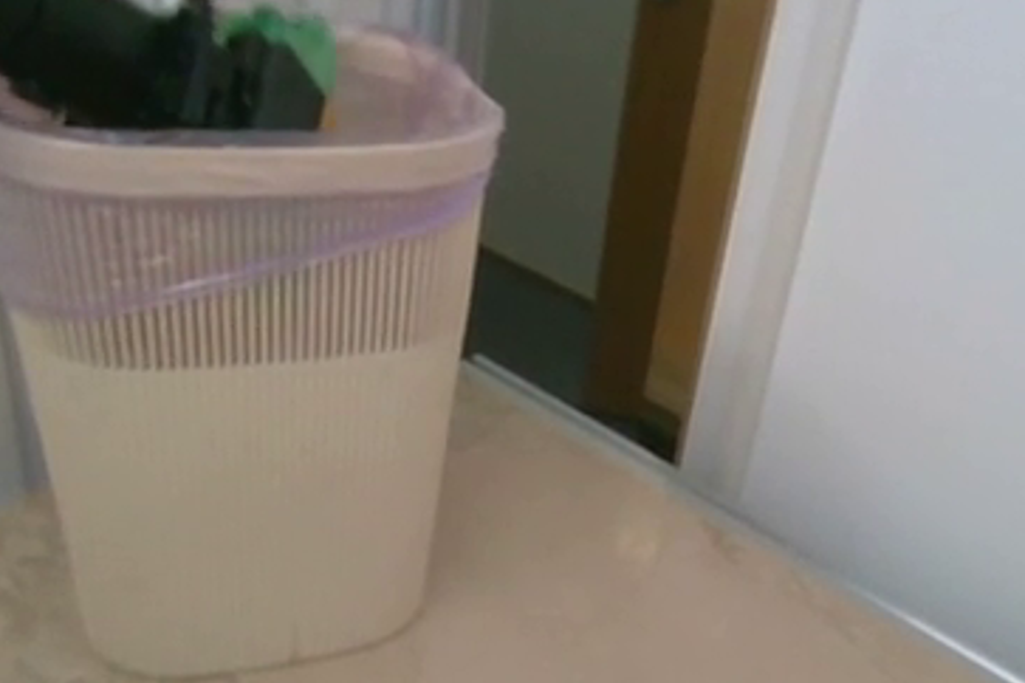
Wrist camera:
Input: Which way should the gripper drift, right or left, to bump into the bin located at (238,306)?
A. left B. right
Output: A
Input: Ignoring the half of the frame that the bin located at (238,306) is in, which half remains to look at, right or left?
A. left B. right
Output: B
